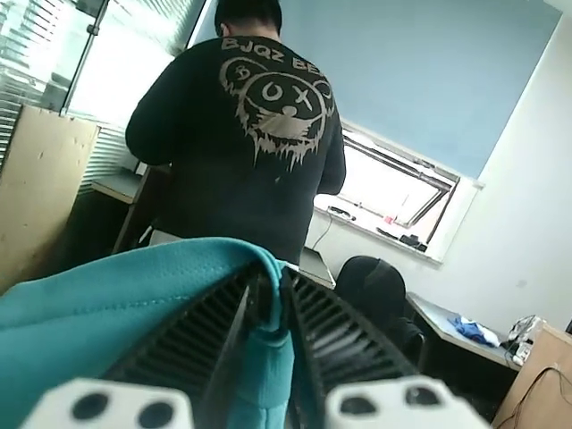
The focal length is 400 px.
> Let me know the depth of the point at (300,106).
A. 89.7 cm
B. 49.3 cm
A.
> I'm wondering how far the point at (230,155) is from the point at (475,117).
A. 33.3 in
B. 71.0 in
B.
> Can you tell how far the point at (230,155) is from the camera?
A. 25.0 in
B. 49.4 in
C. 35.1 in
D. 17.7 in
C.
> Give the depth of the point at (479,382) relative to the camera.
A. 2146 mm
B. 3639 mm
A.
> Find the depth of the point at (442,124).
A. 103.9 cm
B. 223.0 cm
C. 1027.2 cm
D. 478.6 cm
B.
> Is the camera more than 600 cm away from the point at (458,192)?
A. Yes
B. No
B.
